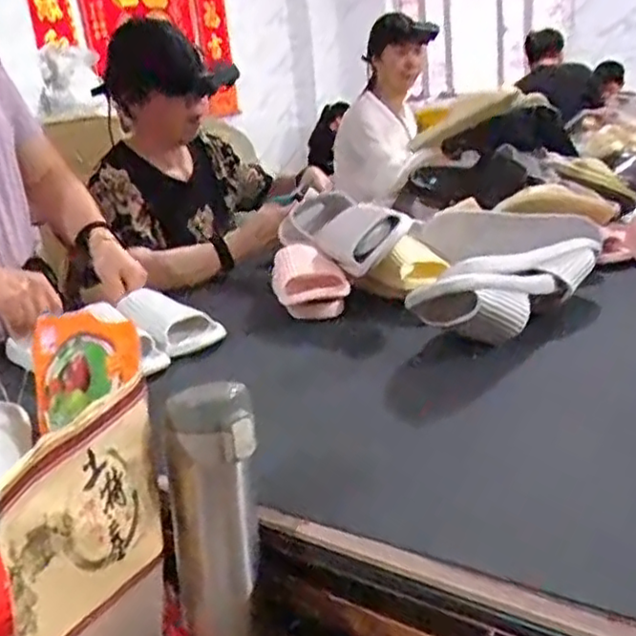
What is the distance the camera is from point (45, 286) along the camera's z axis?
0.88 metres

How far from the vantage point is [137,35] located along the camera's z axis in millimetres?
1208

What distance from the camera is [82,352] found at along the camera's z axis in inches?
25.04

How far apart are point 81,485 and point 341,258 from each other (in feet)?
2.13

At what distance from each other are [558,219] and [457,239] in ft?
0.52

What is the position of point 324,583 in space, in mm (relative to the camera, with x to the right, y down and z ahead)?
(5, 204, 521)

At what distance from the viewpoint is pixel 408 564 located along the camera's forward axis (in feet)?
1.56

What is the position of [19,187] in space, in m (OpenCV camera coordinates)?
(-0.449, -0.196, 1.018)

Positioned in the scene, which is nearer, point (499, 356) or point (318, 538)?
point (318, 538)

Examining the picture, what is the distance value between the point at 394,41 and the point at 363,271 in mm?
1154

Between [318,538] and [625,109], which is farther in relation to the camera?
[625,109]

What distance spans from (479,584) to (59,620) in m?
0.26

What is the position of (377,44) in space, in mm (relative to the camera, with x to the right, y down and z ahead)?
(173, -794, 1963)

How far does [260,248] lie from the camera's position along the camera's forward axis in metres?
1.20

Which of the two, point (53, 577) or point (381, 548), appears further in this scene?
point (381, 548)

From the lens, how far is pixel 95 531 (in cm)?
40.7

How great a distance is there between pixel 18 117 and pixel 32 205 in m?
0.13

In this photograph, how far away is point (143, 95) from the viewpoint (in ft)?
4.21

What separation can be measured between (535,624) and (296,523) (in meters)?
0.18

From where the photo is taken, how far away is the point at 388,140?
1.99 m

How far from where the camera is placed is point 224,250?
47.23 inches

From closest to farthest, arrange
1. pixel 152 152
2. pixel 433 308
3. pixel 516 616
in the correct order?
pixel 516 616
pixel 433 308
pixel 152 152

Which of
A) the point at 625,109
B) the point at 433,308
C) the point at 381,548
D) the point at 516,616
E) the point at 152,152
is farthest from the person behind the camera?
the point at 625,109
